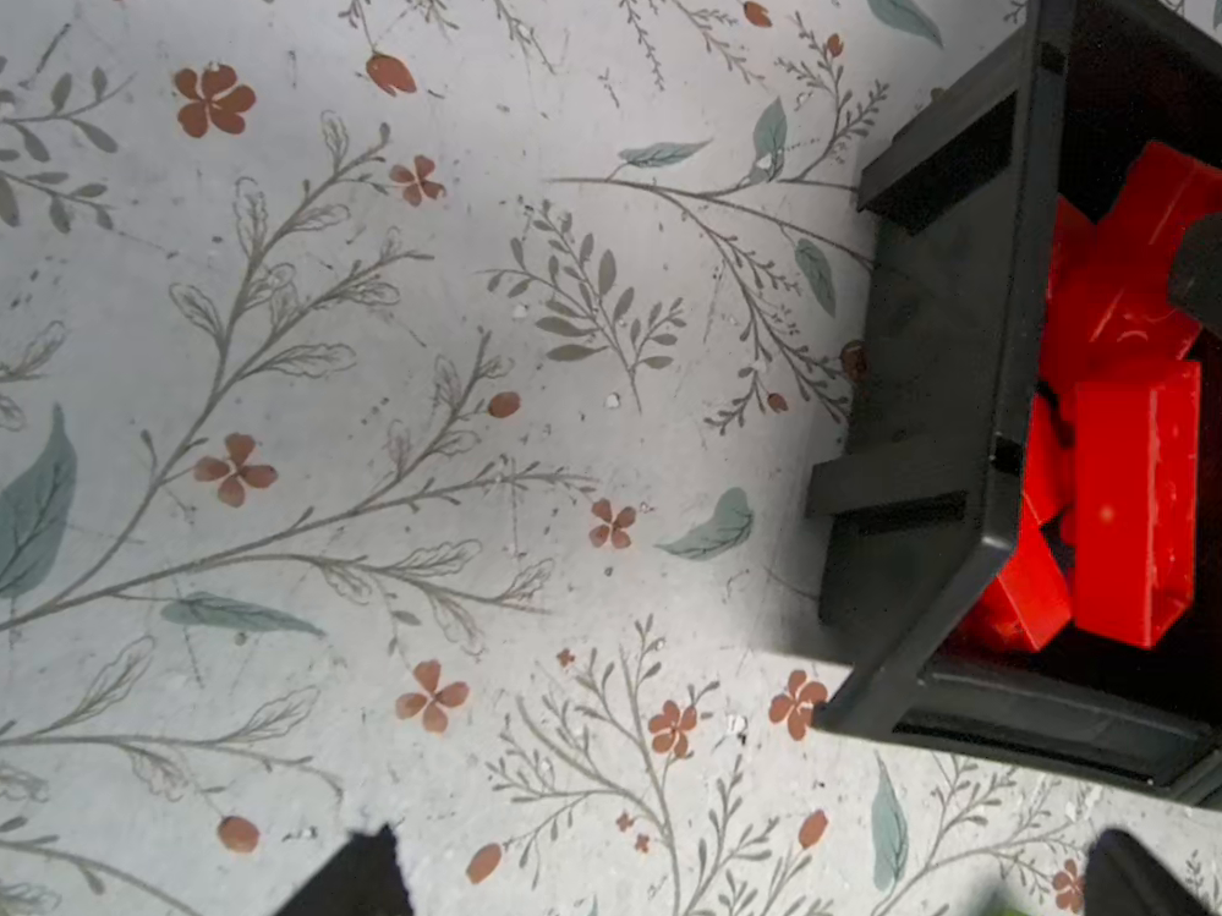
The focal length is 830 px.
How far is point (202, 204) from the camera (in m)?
0.18
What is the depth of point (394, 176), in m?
0.20
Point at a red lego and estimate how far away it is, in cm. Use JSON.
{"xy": [1139, 413], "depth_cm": 20.7}
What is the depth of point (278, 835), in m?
0.17
